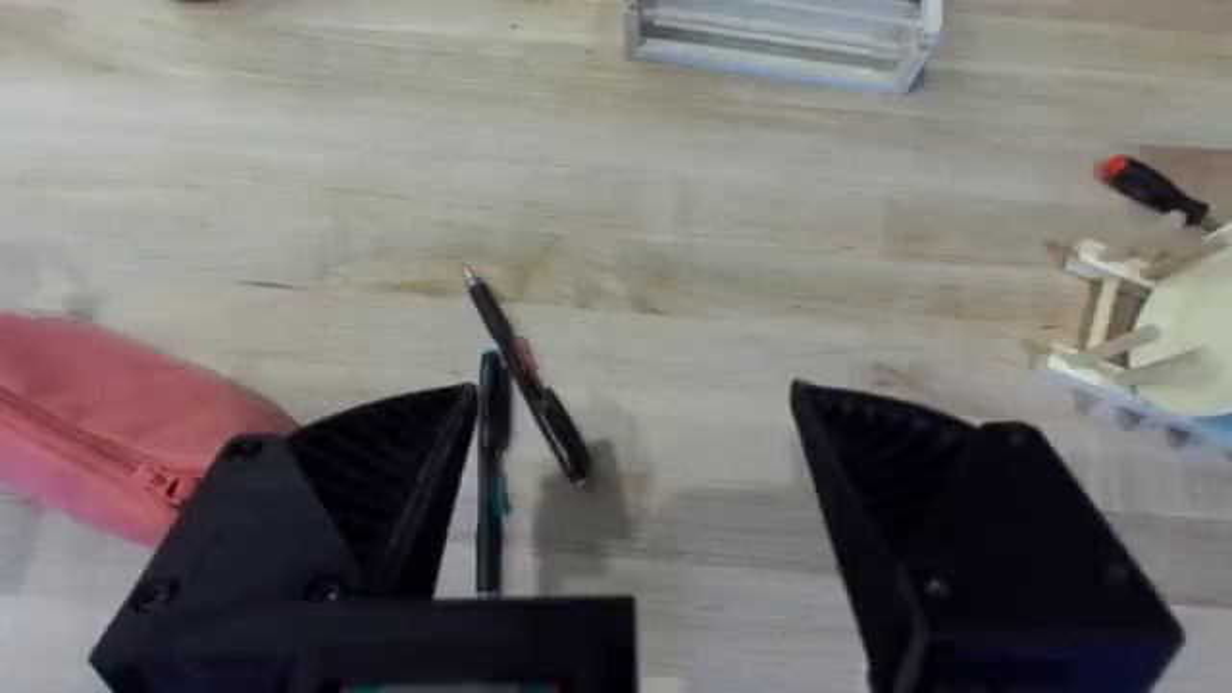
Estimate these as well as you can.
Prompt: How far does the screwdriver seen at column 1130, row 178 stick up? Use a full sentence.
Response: The screwdriver seen at column 1130, row 178 stands 0.6 inches high.

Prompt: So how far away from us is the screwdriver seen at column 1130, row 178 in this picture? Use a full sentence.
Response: The screwdriver seen at column 1130, row 178 appears at a camera distance of 16.3 inches.

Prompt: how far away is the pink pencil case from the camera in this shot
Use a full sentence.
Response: The camera sees the pink pencil case at a depth of 12.3 inches.

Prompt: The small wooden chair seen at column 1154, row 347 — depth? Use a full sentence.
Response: From where the picture was taken, the small wooden chair seen at column 1154, row 347 is about 14.6 inches away.

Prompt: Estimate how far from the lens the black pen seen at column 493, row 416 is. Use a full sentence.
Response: Looking through the camera, the black pen seen at column 493, row 416 is about 15.2 inches away.

